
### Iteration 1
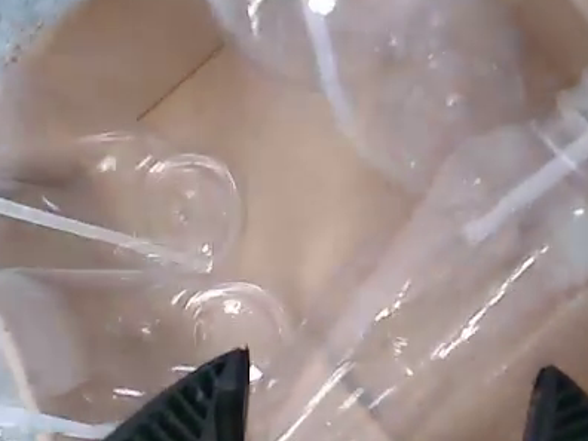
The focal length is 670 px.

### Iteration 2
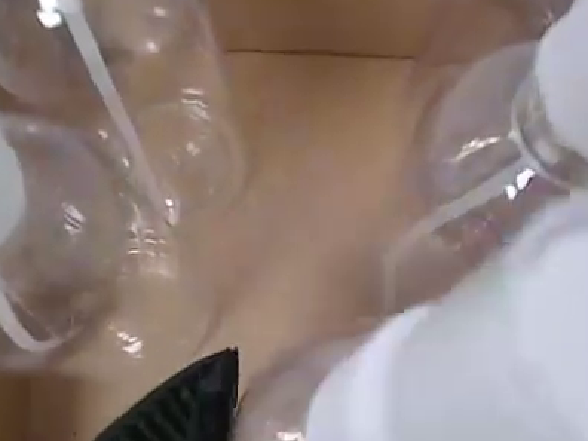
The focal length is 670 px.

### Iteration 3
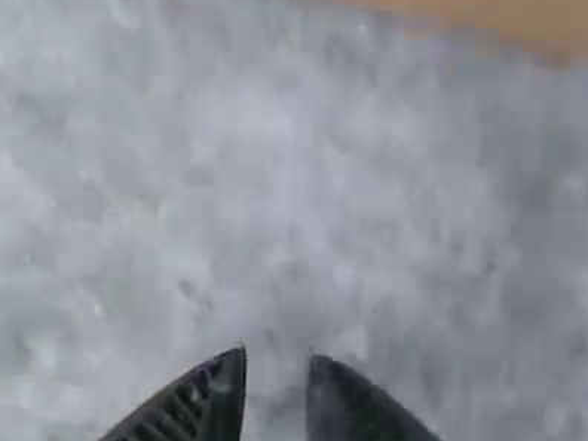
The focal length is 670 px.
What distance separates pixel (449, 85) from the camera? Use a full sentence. The z-distance from the camera to pixel (449, 85) is 17.7 centimetres.
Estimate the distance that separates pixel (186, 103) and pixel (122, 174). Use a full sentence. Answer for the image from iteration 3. The estimated distance from pixel (122, 174) to pixel (186, 103) is 2.4 centimetres.
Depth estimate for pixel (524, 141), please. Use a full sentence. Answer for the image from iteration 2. From where the picture was taken, pixel (524, 141) is about 9.9 centimetres away.
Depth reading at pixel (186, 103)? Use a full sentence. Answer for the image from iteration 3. Pixel (186, 103) lies at roughly 17.0 centimetres from the camera.
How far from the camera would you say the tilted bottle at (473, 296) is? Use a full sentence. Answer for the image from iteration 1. The depth of the tilted bottle at (473, 296) is 17.9 centimetres.
